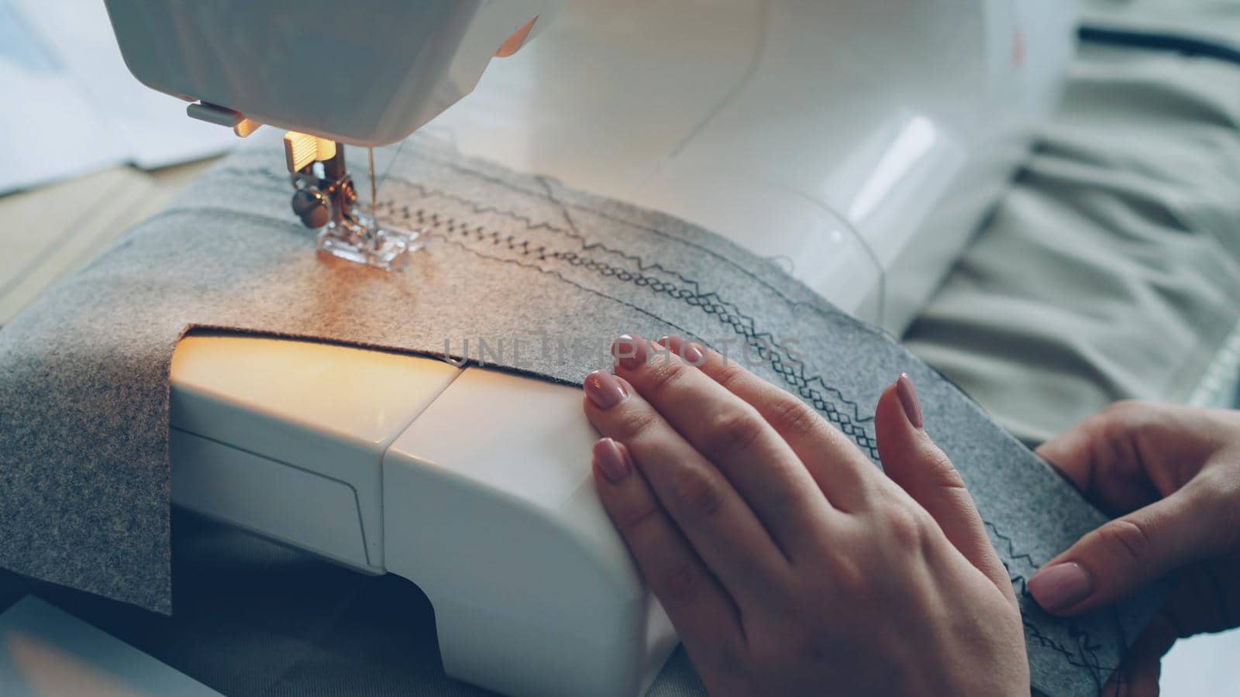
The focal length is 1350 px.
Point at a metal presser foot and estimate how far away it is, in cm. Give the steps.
Location: (339, 205)
Endpoints: (284, 135), (394, 268)
Size in the image = sqrt((394 - 284)^2 + (268 - 135)^2) = 173 px
Real size ≈ 4.2 cm
Distance from the camera = focal length * real size / size in the image = 1350 * 4.2 / 173 = 32.8 cm
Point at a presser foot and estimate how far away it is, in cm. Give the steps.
Location: (369, 242)
Endpoints: (319, 236), (419, 248)
Size in the image = sqrt((419 - 319)^2 + (248 - 236)^2) = 101 px
Real size ≈ 2.5 cm
Distance from the camera = focal length * real size / size in the image = 1350 * 2.5 / 101 = 33.4 cm
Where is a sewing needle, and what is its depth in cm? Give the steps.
Location: (373, 190)
Endpoints: (370, 148), (376, 227)
Size in the image = sqrt((376 - 370)^2 + (227 - 148)^2) = 79 px
Real size ≈ 2.0 cm
Distance from the camera = focal length * real size / size in the image = 1350 * 2.0 / 79 = 34.2 cm
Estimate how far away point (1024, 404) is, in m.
0.40
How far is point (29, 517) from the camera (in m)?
0.31
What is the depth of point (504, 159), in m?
0.38
